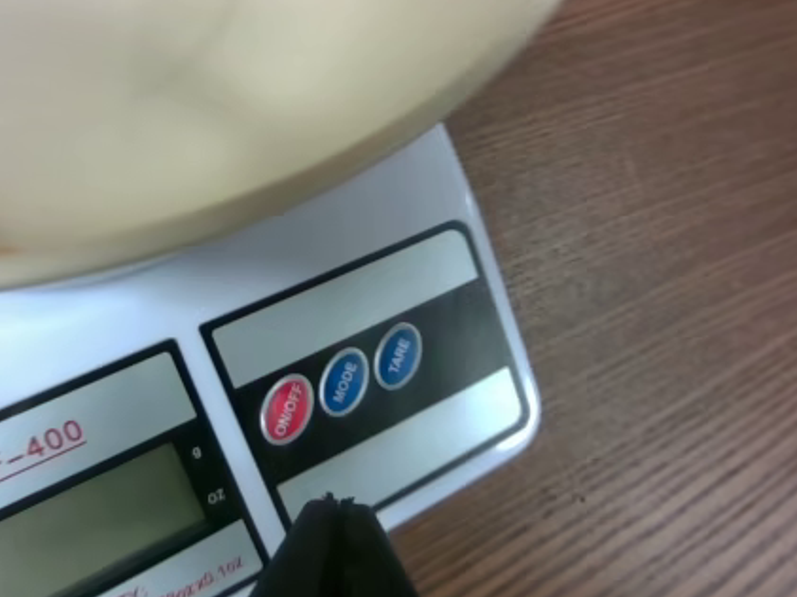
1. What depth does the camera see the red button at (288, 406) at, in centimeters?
Around 13.4 centimeters
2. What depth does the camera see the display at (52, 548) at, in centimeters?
Around 11.7 centimeters
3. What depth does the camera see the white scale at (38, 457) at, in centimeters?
Around 11.6 centimeters
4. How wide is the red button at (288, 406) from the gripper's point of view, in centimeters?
Around 1.1 centimeters
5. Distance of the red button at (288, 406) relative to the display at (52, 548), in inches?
Around 2.1 inches
